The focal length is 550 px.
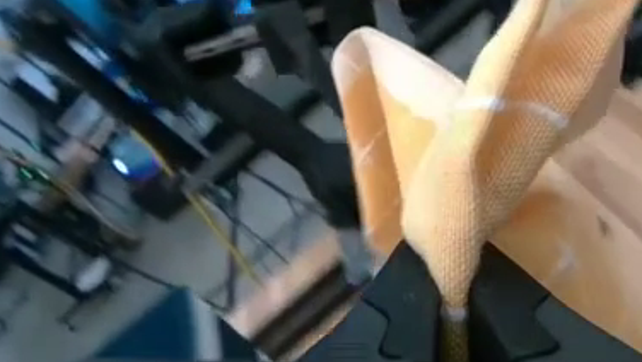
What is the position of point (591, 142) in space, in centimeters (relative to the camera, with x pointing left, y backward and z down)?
(-31.5, -60.8, -4.4)

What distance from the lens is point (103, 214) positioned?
425.9 centimetres

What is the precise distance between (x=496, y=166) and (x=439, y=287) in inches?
1.08

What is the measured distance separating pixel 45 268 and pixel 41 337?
0.496 meters

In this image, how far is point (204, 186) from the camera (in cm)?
113.2

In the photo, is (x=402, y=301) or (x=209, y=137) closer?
(x=402, y=301)

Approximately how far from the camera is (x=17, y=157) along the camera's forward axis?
426.1 cm

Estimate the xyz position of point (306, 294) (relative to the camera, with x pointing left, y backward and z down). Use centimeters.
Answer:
(1.8, -82.3, 16.5)

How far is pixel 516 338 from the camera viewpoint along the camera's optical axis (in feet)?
0.205

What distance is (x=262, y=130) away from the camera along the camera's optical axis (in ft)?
2.122

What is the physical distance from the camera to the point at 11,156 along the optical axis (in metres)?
4.259

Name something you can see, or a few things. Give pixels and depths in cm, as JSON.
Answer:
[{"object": "towel", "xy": [448, 279], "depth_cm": 8.2}]

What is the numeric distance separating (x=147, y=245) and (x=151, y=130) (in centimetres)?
321.5

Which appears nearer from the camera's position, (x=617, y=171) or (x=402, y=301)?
(x=402, y=301)

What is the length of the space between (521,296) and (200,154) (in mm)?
1109

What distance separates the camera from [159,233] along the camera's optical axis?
13.557 feet

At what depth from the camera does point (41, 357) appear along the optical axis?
13.086 ft

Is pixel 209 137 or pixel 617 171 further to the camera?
pixel 209 137
